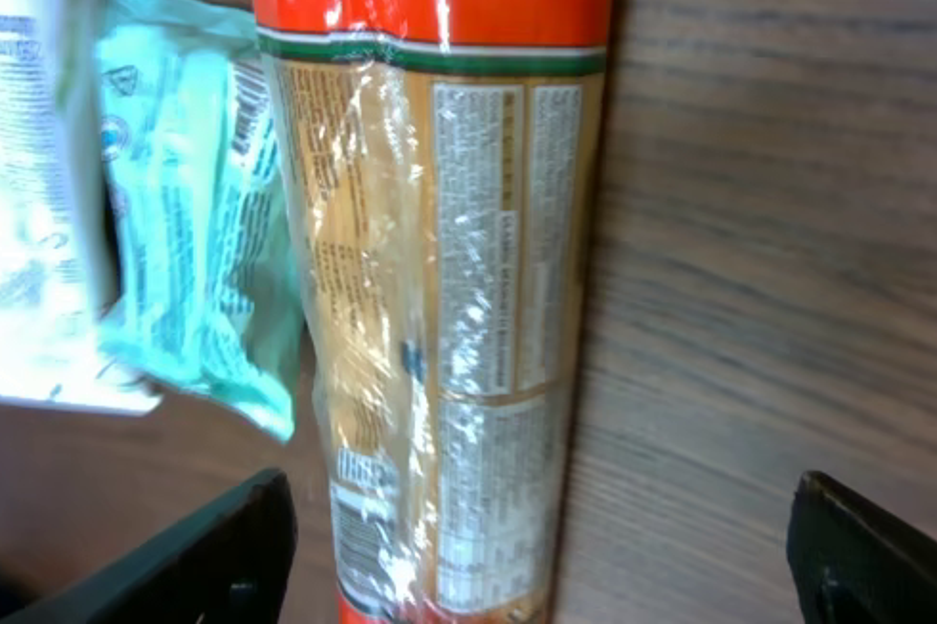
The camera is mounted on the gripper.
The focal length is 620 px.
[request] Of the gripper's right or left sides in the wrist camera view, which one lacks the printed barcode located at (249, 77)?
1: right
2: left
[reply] 1
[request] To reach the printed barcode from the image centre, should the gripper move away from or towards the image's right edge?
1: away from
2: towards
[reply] 1
